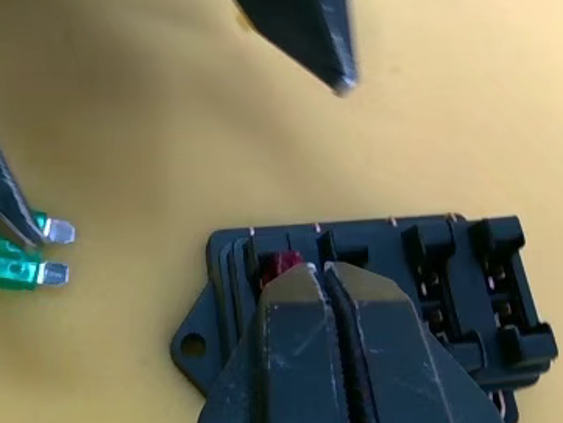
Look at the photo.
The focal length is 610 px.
more distant of the surface at (443, 206) / the surface at (468, 311): The surface at (443, 206)
the surface at (261, 387) / the surface at (535, 395) distance: 109 mm
the surface at (535, 395) observed depth: 149 mm
the surface at (407, 415) range from camera: 62 mm
farther from lens, the surface at (261, 387) or the surface at (189, 359): The surface at (189, 359)
